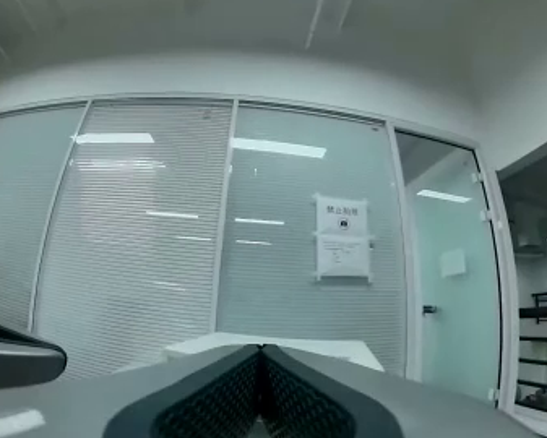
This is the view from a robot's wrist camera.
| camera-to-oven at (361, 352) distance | 45 cm |
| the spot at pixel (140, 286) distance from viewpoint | 113 cm |
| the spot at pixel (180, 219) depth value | 126 cm |
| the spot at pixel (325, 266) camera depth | 127 cm |
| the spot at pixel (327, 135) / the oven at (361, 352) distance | 136 cm |
